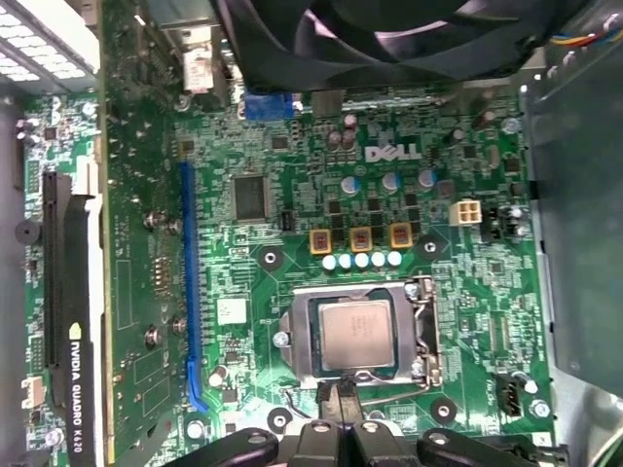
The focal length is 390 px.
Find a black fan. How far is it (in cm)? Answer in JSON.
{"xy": [389, 40], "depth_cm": 12.1}
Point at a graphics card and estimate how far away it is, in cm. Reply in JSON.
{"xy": [74, 321], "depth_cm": 11.2}
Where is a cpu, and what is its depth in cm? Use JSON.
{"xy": [355, 333], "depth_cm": 17.3}
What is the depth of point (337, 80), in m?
0.133
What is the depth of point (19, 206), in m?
0.188
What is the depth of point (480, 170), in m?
0.182
